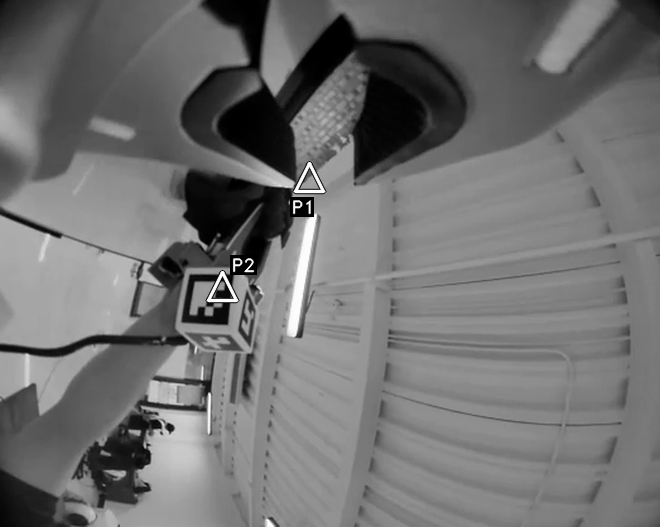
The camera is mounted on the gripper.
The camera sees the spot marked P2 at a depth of 173 mm.
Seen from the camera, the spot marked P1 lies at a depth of 2215 mm.
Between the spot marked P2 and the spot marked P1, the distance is 2311 mm.
